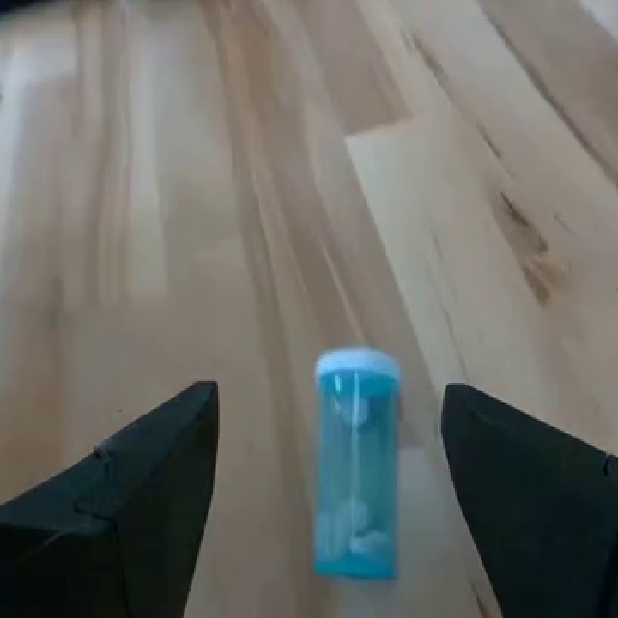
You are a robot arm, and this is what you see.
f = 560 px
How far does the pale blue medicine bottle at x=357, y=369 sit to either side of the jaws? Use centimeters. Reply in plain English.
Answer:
Lining my fingers up with the pale blue medicine bottle at x=357, y=369 takes a sideways move of 1.0 cm to the right.
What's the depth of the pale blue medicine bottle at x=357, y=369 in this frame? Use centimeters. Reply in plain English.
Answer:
Judging by eye, the pale blue medicine bottle at x=357, y=369 is 16.8 cm from the camera.
